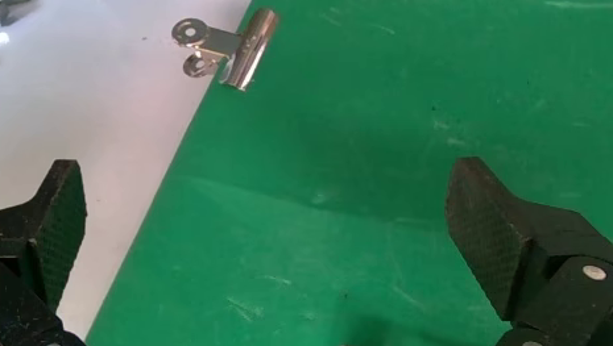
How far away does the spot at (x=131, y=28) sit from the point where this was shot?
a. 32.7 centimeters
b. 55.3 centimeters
b
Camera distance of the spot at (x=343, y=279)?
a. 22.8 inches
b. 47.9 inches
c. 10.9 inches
c
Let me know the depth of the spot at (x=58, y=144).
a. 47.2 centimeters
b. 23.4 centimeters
a
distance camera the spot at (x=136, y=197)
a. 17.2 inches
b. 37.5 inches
a
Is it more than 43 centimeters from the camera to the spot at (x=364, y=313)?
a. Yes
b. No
b
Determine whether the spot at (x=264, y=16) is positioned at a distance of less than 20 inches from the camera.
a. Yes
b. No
a
